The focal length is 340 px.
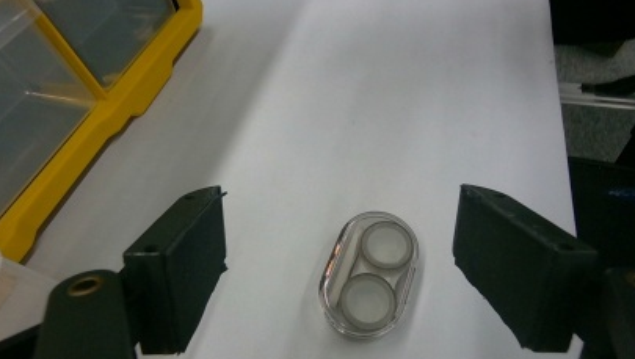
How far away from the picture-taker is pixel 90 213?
21.6cm

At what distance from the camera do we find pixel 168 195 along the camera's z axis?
0.219 metres

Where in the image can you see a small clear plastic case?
(372, 273)

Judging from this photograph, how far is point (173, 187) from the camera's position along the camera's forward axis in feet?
0.731

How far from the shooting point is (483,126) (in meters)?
0.230

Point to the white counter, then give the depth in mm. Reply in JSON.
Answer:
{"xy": [420, 94], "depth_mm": 251}

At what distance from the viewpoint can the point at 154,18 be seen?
277mm

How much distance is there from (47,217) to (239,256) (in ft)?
0.443

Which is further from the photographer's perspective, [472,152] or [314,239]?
[472,152]

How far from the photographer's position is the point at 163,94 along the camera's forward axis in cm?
27.6

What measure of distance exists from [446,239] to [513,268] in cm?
11.4

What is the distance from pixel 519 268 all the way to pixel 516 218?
0.011m

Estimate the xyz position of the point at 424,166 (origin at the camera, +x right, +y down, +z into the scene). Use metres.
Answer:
(0.067, -0.008, 0.215)

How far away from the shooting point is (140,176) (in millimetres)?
230

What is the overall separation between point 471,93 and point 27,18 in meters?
0.276

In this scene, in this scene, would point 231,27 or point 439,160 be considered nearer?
point 439,160

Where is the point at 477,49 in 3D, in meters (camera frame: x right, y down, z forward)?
(0.129, -0.105, 0.275)

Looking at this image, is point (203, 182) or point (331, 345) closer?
point (331, 345)

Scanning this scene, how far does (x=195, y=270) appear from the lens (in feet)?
0.248
